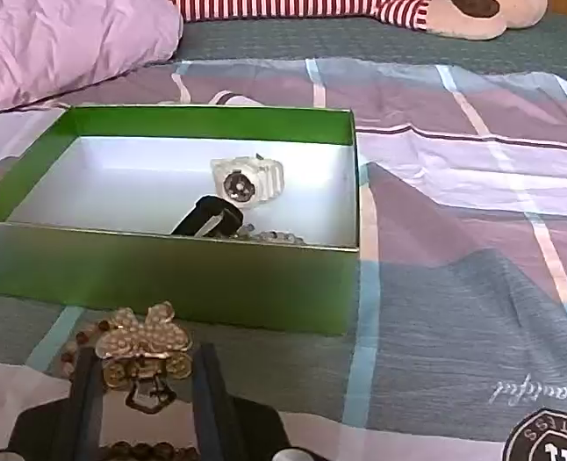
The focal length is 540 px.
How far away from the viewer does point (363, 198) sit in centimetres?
47.7

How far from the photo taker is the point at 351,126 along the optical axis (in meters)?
0.453

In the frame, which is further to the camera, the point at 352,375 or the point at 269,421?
the point at 352,375

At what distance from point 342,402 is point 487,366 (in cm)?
10.2

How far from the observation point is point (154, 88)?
719 millimetres

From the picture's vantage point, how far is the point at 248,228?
44.3cm

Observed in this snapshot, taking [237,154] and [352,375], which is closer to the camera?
[352,375]

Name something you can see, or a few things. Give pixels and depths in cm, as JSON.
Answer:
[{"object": "patchwork bedsheet", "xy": [554, 355], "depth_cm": 32.1}, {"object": "pearl-studded bow brooch", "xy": [145, 342], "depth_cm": 11.6}, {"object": "white watch", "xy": [246, 177], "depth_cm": 45.4}, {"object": "open green box", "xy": [159, 281], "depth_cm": 33.9}]

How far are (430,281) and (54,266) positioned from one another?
10.66 inches

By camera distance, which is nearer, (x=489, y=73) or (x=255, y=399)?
(x=255, y=399)

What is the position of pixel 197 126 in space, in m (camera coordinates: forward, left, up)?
(0.492, 0.079, 0.097)

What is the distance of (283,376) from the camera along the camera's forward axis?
1.059 feet

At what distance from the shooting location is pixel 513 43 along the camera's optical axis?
37.00 inches

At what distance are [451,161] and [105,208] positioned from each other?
1.163 ft

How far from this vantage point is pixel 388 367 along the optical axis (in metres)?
0.330

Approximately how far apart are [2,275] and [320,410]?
24.5 centimetres

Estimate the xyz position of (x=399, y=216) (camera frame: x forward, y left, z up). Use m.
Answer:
(0.451, -0.099, 0.011)

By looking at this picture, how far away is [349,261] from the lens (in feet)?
1.035
